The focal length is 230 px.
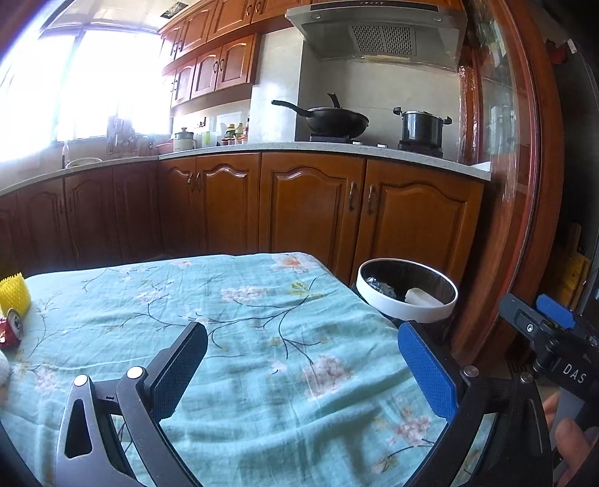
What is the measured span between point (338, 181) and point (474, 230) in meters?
0.57

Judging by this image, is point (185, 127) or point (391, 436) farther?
point (185, 127)

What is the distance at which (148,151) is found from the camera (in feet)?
4.59

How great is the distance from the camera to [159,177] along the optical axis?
1.38 meters

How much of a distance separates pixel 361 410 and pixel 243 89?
174.4 centimetres

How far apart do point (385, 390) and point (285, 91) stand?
4.851ft

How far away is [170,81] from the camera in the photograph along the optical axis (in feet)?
4.57

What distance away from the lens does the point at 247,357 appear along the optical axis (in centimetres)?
25.7

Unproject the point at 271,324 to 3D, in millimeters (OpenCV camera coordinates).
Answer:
(-41, 103, 323)

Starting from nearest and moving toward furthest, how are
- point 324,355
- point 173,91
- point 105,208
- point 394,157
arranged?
point 324,355
point 394,157
point 105,208
point 173,91

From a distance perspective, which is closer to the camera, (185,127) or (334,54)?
(334,54)

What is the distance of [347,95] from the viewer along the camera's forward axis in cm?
135.4

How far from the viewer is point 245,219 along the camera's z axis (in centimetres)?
114.9

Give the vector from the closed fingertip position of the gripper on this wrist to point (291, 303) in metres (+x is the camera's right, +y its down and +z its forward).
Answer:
(-0.014, 0.048, 0.246)

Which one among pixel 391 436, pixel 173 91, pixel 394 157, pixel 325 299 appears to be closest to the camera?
pixel 391 436

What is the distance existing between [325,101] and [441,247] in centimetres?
124.8

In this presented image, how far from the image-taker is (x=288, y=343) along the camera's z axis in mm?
286

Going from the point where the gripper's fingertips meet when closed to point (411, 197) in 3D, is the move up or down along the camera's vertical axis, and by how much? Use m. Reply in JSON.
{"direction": "up", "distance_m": 0.235}

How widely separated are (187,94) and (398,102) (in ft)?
5.12

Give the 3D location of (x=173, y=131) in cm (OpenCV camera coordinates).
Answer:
(-114.6, -109.1, 169.1)

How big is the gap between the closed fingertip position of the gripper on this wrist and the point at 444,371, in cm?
8.4

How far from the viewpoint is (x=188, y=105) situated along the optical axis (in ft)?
4.92

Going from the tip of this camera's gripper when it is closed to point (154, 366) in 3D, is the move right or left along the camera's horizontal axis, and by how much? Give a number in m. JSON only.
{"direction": "left", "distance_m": 0.052}

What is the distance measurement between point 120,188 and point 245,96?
1.08m

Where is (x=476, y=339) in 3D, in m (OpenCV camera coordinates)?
(0.661, 0.328, 0.652)

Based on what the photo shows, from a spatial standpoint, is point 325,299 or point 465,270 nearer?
point 325,299

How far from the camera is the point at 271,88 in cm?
119.4
